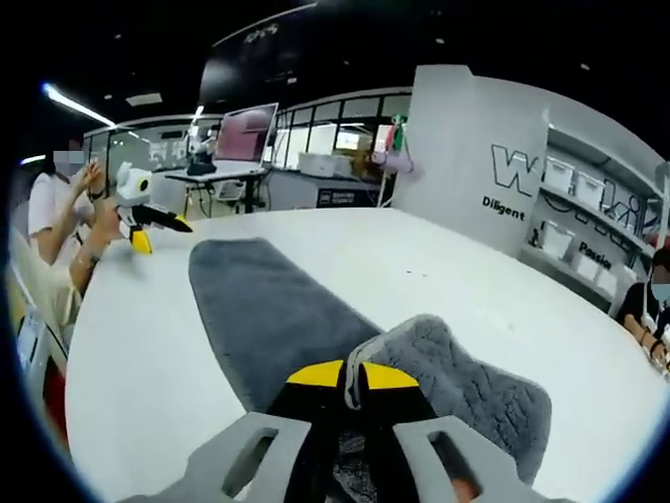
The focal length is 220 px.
| the spot at pixel (477, 110) z distance from camera (centimeters) | 175 |
| estimated depth of the monitor at (243, 136) (centimeters) | 66 |
| real distance the lettered white wall at (503, 168) to the towel at (262, 309) (centimeters) | 259 |
| lens-to-spot at pixel (447, 195) distance (centimeters) | 227 |
| distance from the spot at pixel (394, 108) to the monitor at (243, 136) (centimeters) | 330 |
| direct distance the spot at pixel (422, 198)–the spot at pixel (356, 264) (centimeters) | 232 |
